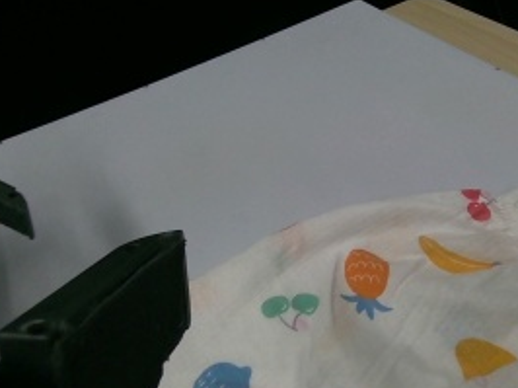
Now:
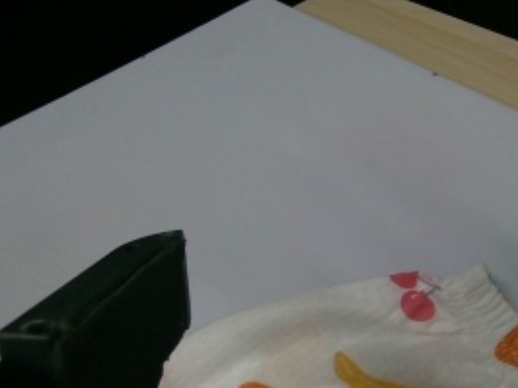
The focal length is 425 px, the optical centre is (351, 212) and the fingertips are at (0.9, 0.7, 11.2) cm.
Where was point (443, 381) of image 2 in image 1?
[493, 255]
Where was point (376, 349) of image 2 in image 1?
[448, 235]
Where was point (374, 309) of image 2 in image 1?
[448, 210]
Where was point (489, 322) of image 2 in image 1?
out of view
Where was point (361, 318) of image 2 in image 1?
[438, 215]
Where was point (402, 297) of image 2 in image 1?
[468, 205]
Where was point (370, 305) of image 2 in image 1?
[446, 207]
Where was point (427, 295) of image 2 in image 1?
[486, 205]
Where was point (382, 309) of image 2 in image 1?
[454, 210]
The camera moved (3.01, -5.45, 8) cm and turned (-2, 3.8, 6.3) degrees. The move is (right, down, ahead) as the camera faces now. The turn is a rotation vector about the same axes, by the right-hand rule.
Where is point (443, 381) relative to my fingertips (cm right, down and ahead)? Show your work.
In image 1: (493, 255)
Lens distortion: small
Corrected for the turn = (493, 255) rotated by (2, -3.8, -6.3) degrees = (465, 225)
Disparity in y = 225 - 381 = -156 px
Pixels from centre = 225 - 212 = 13 px
Depth = (focal length * move down - pixels from centre * move ahead) / disparity = (425 * (-5.45) - 13 * 8) / (-156) = (-2316.25 - 104) / (-156) = -2420.25 / (-156) = 15.5 cm
Right of the camera = (x - centre x) * depth / focal length = (443 - 351) * 15.5 / 425 = 3.4 cm
Down from the camera = (y - centre y) * depth / focal length = (381 - 212) * 15.5 / 425 = 6.2 cm
From the fingertips = (right, down, depth) - fingertips = (3.4, 6.2, 15.5) - (0.9, 0.7, 11.2) = (2.5, 5.5, 4.3) cm
Would the fingertips close on that exact spot? no
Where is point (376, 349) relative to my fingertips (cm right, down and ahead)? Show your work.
In image 1: (448, 235)
Lens distortion: small
Corrected for the turn = (448, 235) rotated by (2, -3.8, -6.3) degrees = (420, 211)
Disparity in y = 211 - 349 = -138 px
Pixels from centre = 211 - 212 = -1 px
Depth = (focal length * move down - pixels from centre * move ahead) / disparity = (425 * (-5.45) - (-1) * 8) / (-138) = (-2316.25 - (-8)) / (-138) = -2308.25 / (-138) = 16.7 cm
Right of the camera = (x - centre x) * depth / focal length = (376 - 351) * 16.7 / 425 = 1.0 cm
Down from the camera = (y - centre y) * depth / focal length = (349 - 212) * 16.7 / 425 = 5.4 cm
From the fingertips = (right, down, depth) - fingertips = (1.0, 5.4, 16.7) - (0.9, 0.7, 11.2) = (0.1, 4.7, 5.5) cm
Would the fingertips close on that exact spot? no
